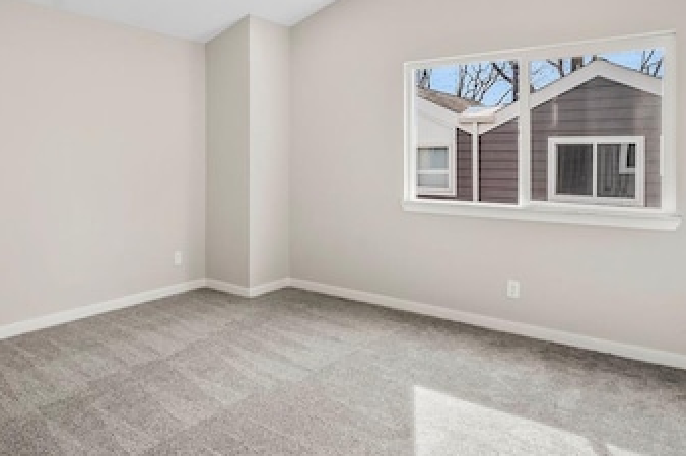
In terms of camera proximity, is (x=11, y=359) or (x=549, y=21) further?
(x=549, y=21)

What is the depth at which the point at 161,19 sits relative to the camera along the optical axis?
14.1ft

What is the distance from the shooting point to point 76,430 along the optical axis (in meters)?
2.54

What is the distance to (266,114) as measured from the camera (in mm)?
4948

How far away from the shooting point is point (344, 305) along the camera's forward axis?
484 centimetres

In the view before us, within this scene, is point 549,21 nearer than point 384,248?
Yes

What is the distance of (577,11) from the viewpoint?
384 centimetres

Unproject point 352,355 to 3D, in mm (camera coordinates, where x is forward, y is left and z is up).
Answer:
(3690, -26, -778)

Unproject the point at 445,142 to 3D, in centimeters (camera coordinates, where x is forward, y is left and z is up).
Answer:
(464, -78, 70)

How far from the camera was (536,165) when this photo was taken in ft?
13.9

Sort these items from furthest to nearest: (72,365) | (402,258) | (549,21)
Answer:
(402,258), (549,21), (72,365)

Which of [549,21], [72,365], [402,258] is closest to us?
[72,365]

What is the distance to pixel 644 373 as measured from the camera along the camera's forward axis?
144 inches

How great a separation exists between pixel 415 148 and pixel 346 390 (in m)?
2.24

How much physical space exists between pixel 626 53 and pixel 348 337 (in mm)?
2571

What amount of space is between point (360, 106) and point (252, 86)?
0.94m

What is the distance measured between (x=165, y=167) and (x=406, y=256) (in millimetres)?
2165

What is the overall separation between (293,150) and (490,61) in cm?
187

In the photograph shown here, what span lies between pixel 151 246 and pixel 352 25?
256 centimetres

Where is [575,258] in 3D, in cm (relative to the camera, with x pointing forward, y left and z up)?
(403, -147, -17)

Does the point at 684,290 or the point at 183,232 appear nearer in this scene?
the point at 684,290

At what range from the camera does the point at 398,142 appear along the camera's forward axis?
4.65 meters

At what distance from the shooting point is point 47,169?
3.81 m
